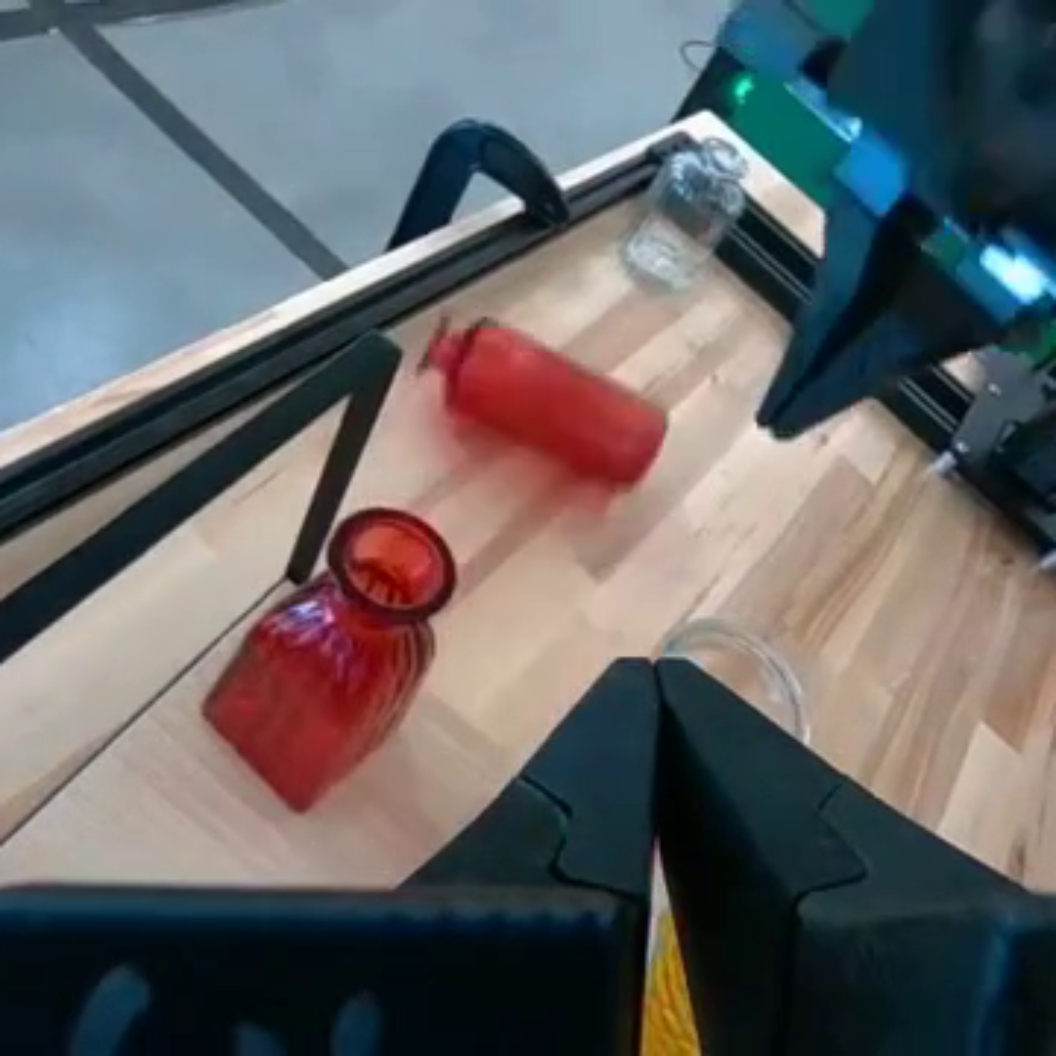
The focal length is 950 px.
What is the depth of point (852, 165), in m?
0.254
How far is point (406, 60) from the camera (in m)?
2.290
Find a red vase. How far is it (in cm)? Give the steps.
Location: (306, 705)
Edge pixels: (285, 603), (406, 705)
Size in the image = √((406 − 285)² + (705 − 603)²) = 158 px
Physical size ≈ 5.2 cm
Distance = focal length × physical size / size in the image = 950 × 5.2 / 158 = 31.3 cm
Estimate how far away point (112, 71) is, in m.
1.817
